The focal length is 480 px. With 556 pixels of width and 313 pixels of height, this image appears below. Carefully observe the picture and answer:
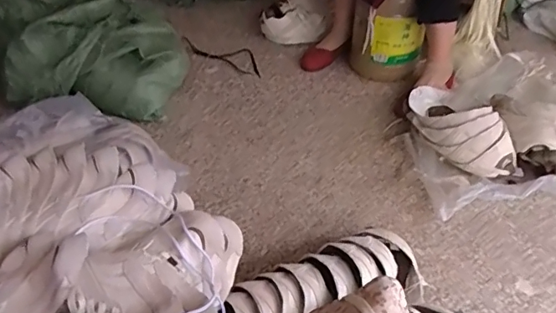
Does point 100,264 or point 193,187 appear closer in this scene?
point 100,264

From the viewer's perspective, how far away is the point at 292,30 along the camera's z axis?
1.47 metres

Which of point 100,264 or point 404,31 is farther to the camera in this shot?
point 404,31

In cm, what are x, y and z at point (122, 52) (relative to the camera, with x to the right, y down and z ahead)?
(-35.4, -23.8, 109.5)

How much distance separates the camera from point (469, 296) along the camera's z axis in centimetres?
88.1

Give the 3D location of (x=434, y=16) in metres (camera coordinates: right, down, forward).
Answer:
(0.403, -0.362, 1.239)

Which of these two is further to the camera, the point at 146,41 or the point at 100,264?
the point at 146,41

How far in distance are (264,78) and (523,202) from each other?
2.357 feet

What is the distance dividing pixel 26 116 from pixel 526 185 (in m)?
1.04

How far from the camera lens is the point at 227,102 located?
4.104ft

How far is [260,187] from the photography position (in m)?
1.06

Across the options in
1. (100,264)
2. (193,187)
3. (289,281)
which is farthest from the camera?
(193,187)

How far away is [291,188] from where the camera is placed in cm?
106.0

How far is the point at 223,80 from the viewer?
130.3 cm

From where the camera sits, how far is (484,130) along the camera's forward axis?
3.378 ft

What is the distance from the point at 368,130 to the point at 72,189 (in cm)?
73.9

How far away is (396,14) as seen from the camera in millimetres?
1222

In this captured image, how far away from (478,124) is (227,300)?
0.67 m

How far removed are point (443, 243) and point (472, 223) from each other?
0.09 metres

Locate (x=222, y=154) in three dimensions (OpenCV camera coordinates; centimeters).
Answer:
(-13.0, -0.5, 112.3)

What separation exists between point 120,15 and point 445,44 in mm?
822

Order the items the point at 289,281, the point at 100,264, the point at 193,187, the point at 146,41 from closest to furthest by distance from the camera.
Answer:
the point at 100,264 < the point at 289,281 < the point at 193,187 < the point at 146,41

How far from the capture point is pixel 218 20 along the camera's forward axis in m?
1.54
